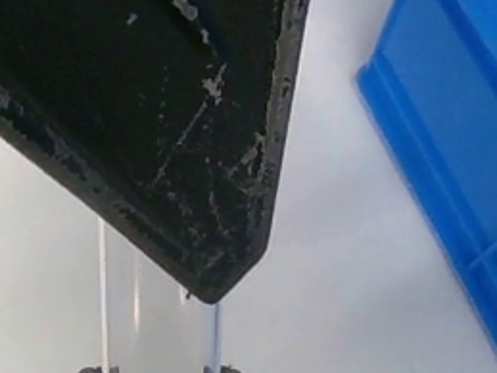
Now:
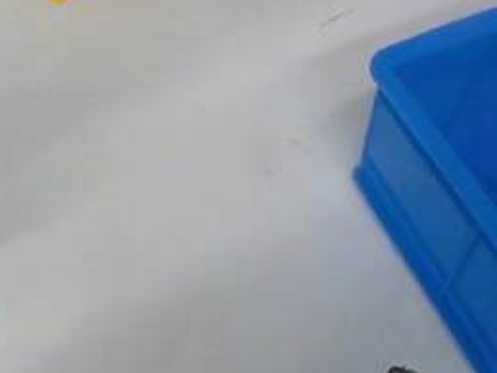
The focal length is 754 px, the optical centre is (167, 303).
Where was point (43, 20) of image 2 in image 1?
out of view
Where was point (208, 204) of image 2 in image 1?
hidden
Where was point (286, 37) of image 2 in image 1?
out of view
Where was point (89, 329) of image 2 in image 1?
out of view
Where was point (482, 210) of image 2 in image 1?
out of view
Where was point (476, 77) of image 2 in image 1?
out of view
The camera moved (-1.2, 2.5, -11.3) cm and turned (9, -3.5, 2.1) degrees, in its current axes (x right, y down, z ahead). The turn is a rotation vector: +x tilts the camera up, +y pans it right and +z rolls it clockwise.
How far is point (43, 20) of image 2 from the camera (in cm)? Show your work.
In image 1: out of view, so can't triangulate
Depth by eye ~ 47.1 cm
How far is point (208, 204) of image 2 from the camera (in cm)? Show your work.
In image 1: hidden, so can't triangulate
Depth by eye ~ 40.1 cm
